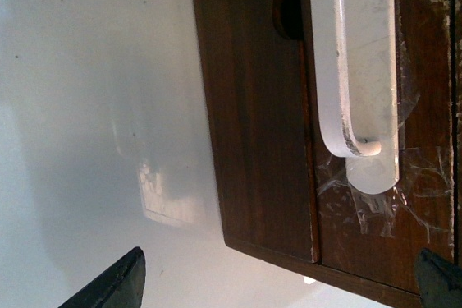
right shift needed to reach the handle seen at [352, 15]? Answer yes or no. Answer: yes
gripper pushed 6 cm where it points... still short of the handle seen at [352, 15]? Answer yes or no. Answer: yes
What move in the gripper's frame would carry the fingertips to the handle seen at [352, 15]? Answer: right 4.2 cm, up 6.2 cm and forward 10.5 cm
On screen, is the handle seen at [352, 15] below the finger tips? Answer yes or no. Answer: no
